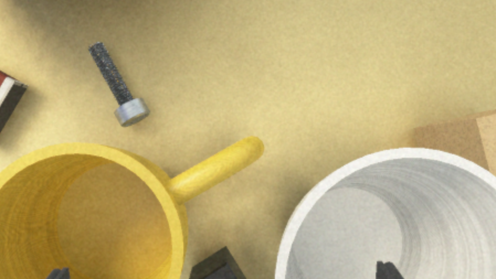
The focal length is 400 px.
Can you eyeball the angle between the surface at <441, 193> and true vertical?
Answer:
approx. 13 degrees
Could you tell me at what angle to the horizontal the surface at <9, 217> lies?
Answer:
approx. 88 degrees
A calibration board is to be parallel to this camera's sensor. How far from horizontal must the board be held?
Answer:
approx. 5 degrees
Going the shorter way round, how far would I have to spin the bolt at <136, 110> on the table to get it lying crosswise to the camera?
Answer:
approx. 61 degrees
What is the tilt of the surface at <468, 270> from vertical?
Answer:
approx. 13 degrees
